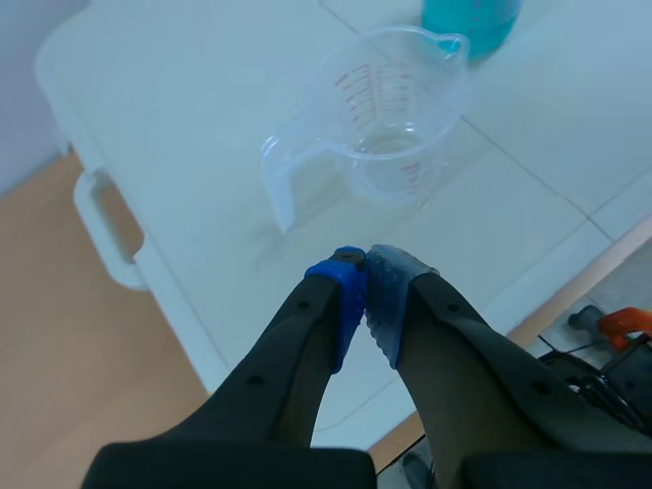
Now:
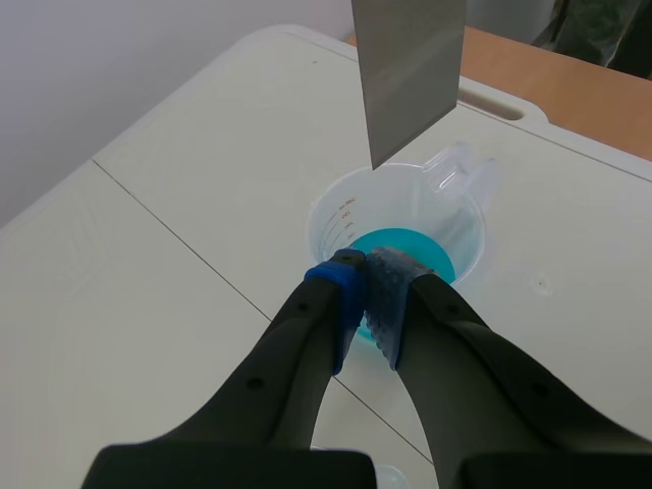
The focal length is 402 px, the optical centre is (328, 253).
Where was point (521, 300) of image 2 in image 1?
[569, 38]
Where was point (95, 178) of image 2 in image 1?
out of view
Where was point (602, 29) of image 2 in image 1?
out of view
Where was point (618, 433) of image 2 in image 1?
on the gripper
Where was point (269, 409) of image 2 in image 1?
on the gripper
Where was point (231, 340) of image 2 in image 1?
[325, 57]
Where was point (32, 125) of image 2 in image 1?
out of view
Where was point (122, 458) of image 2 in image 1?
on the gripper
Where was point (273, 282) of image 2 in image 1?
[363, 21]
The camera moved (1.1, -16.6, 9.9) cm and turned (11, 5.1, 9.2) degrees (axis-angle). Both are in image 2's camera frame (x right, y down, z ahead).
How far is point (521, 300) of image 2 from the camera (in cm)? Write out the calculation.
In image 1: (569, 38)
Lens distortion: small
Corrected for the turn = (569, 38) rotated by (-11, -5.1, -9.2) degrees = (479, 108)
Disparity in y = 108 - 300 = -192 px
Pixels from centre = 108 - 253 = -145 px
Depth = (focal length * move down - pixels from centre * move ahead) / disparity = (402 * (-16.6) - (-145) * 9.9) / (-192) = (-6673.2 - (-1435.5)) / (-192) = -5237.7 / (-192) = 27.3 cm
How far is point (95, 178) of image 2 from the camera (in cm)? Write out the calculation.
In image 1: out of view, so can't triangulate
Depth by eye: about 40.7 cm
